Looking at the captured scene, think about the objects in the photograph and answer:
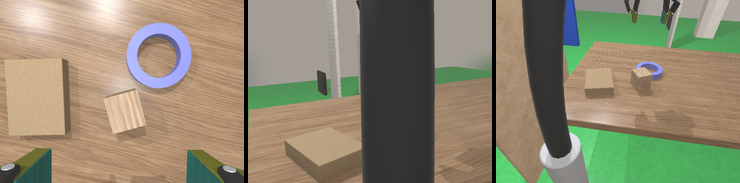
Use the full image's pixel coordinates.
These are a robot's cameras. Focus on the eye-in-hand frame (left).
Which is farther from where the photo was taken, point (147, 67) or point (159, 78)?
point (147, 67)

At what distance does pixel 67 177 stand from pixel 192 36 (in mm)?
363

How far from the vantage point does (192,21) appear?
312 mm

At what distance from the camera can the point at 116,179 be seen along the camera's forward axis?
1.081 feet

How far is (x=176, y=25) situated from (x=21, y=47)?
0.293 m

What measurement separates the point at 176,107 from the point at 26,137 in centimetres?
29.5

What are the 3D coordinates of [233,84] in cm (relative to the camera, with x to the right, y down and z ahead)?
(21.0, -1.3, 31.8)

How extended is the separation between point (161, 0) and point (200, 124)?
24.3 centimetres

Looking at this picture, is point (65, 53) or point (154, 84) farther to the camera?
point (65, 53)

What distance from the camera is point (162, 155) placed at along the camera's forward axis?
0.326 m

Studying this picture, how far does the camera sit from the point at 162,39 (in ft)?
1.030

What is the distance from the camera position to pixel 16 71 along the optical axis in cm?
28.8

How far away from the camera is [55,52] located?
1.040 feet

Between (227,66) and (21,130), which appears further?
(227,66)

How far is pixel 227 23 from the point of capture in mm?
311

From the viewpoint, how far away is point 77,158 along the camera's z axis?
12.91 inches

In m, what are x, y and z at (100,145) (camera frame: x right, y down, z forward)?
(-0.041, 0.105, 0.326)
